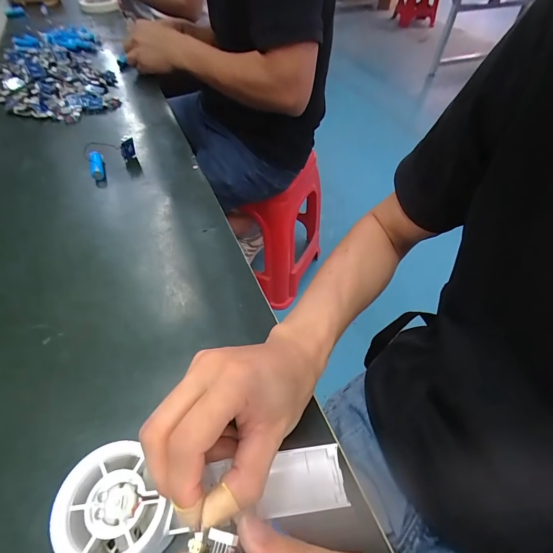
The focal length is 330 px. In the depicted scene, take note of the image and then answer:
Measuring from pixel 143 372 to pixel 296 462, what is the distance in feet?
0.452

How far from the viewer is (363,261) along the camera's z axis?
33.9 centimetres

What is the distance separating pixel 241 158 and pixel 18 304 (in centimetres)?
57.7

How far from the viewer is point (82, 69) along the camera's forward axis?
2.120 feet

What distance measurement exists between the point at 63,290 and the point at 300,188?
0.780 m

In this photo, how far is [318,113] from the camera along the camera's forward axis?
79.0cm

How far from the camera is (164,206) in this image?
0.404 meters

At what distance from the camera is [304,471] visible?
0.209m

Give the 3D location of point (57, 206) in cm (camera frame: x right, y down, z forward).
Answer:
(-27.3, -8.8, 40.9)

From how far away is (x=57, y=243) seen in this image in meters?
0.374

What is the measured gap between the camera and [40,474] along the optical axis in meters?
0.225

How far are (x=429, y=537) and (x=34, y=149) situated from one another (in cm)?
69.9

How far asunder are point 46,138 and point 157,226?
306mm

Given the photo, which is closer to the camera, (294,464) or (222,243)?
(294,464)

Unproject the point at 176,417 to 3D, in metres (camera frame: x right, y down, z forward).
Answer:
(-0.051, 0.072, 0.168)

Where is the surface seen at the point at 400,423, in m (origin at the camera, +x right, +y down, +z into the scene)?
(0.136, 0.162, 0.361)

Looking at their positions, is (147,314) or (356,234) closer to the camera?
(147,314)

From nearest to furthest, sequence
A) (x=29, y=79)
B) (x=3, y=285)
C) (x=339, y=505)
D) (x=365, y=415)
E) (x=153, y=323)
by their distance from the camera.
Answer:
(x=339, y=505) < (x=153, y=323) < (x=3, y=285) < (x=365, y=415) < (x=29, y=79)

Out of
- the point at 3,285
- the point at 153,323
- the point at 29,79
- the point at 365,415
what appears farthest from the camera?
the point at 29,79

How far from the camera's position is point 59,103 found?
0.555m

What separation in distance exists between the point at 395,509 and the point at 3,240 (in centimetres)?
52.5

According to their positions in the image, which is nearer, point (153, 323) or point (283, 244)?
point (153, 323)

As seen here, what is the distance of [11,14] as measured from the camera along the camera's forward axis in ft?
3.094
